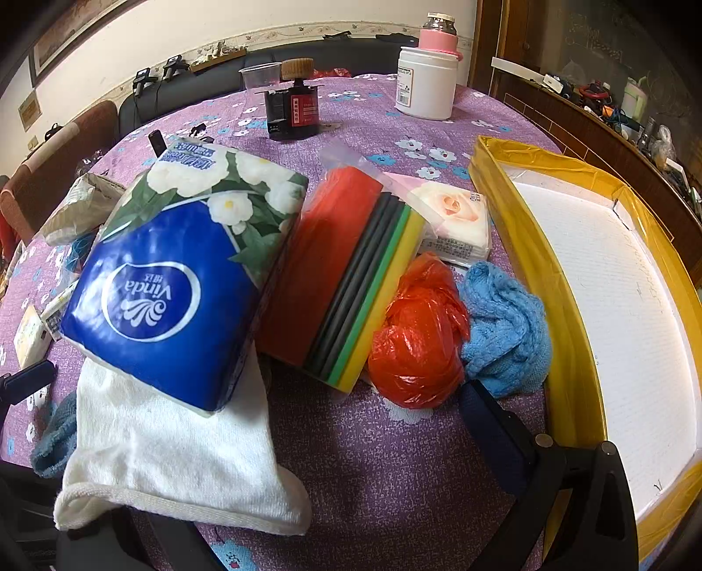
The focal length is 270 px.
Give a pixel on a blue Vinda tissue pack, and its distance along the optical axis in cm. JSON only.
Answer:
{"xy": [171, 286], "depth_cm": 5.2}

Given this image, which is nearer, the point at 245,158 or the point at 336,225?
the point at 245,158

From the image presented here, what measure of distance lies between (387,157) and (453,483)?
0.252 metres

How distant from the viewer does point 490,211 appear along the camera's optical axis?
17.5cm

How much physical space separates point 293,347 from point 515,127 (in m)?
0.458

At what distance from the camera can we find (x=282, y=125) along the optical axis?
8.93 inches

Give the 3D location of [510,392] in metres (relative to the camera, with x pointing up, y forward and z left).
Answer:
(-0.039, 0.097, -0.071)

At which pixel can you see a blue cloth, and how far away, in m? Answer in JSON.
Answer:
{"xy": [504, 325], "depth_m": 0.093}

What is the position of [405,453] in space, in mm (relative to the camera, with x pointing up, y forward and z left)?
(-62, 97, -24)

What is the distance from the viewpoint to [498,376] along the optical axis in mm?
98

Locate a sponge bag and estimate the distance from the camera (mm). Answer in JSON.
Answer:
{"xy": [342, 272], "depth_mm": 97}

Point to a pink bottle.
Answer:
(438, 34)

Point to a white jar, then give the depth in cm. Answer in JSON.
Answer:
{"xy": [425, 83], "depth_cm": 25.8}

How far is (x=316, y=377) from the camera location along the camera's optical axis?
0.094 meters

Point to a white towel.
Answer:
(175,447)

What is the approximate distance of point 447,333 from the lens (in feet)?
0.297

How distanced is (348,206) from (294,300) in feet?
0.133

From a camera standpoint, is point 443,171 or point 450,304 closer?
point 450,304

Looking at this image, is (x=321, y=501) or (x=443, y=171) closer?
(x=321, y=501)

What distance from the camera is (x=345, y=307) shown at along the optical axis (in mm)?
96

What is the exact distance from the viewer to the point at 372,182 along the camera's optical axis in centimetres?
10.1

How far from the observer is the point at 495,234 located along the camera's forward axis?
0.168 m

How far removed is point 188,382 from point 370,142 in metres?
0.270
